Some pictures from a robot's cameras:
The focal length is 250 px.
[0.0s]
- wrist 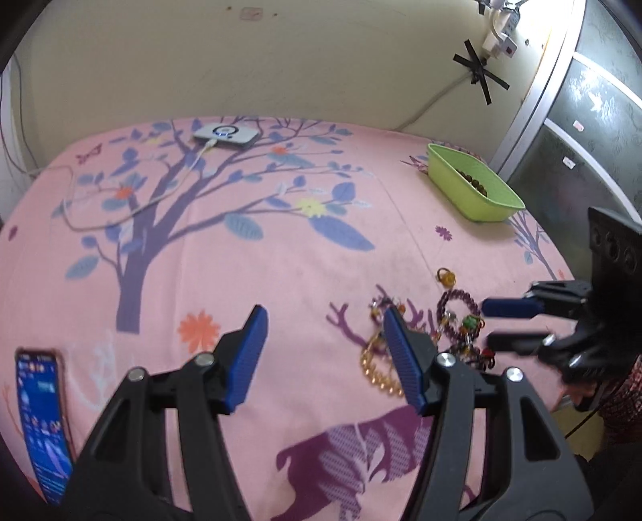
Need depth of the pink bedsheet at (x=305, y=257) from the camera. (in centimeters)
The image puts the pink bedsheet at (x=305, y=257) at a depth of 22.5 centimeters.
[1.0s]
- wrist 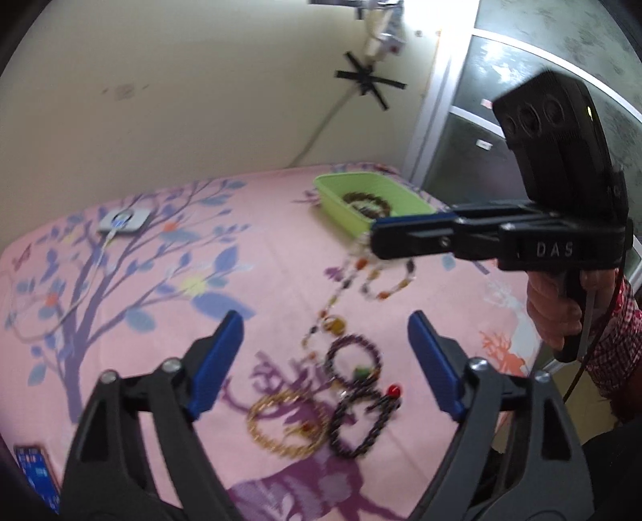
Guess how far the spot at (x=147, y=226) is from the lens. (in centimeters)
From the lens, the spot at (x=147, y=226) is about 32.3 centimeters away.
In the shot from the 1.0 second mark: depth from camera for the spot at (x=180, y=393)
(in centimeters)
The depth of the spot at (x=180, y=393) is 6.0 centimeters.
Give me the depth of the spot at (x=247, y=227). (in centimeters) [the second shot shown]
From where the picture was taken, the spot at (x=247, y=227) is about 36.7 centimeters away.
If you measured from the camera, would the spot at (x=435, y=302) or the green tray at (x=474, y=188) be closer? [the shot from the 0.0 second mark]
Between the spot at (x=435, y=302) and the green tray at (x=474, y=188), the one that comes first in depth is the spot at (x=435, y=302).
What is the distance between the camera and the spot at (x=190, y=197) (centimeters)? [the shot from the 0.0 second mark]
The z-distance from the camera to the spot at (x=190, y=197) is 24.2 centimeters.
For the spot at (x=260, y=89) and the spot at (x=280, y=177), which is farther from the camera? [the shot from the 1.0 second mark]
Comparing the spot at (x=260, y=89) with the spot at (x=280, y=177), the object at greater depth is the spot at (x=280, y=177).
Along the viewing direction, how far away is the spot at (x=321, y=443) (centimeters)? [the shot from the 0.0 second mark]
Looking through the camera, the spot at (x=321, y=443) is about 12.9 centimeters away.
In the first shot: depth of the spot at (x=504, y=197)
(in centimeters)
The spot at (x=504, y=197) sits 38.6 centimeters from the camera.
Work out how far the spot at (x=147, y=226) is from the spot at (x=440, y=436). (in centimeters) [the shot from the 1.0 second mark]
A string stretched from the spot at (x=147, y=226) to the spot at (x=440, y=436) would measure 48.3 centimeters.
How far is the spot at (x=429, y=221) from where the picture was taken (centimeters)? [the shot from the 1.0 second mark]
Seen from the camera, the spot at (x=429, y=221) lies at a depth of 12.0 centimeters.
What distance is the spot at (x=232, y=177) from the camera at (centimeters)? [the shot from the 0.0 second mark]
The image puts the spot at (x=232, y=177) at a depth of 27.9 centimeters.
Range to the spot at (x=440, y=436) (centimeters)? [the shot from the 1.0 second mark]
The spot at (x=440, y=436) lies at roughly 17.4 centimeters from the camera.
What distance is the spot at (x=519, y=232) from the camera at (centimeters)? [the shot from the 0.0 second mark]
The spot at (x=519, y=232) sits 38.4 centimeters from the camera.
